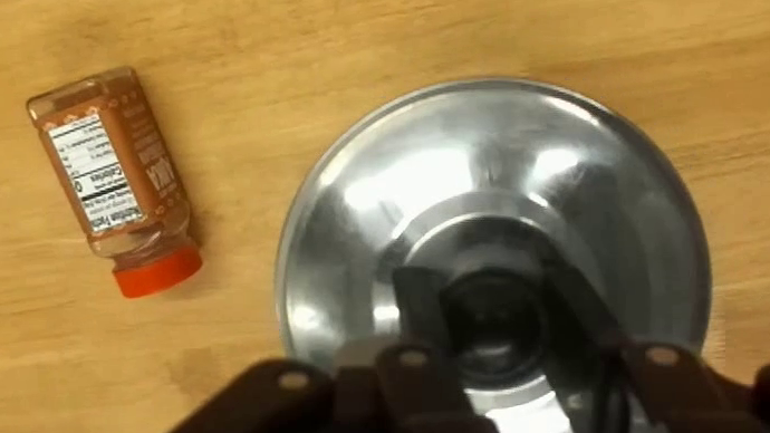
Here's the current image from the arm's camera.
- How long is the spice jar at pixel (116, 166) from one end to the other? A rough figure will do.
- 11 centimeters.
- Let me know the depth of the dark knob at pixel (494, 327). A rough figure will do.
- Somewhere near 17 centimeters.
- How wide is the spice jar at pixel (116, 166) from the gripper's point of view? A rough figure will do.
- Just about 5 centimeters.
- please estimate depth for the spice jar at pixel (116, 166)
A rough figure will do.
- Maybe 38 centimeters.
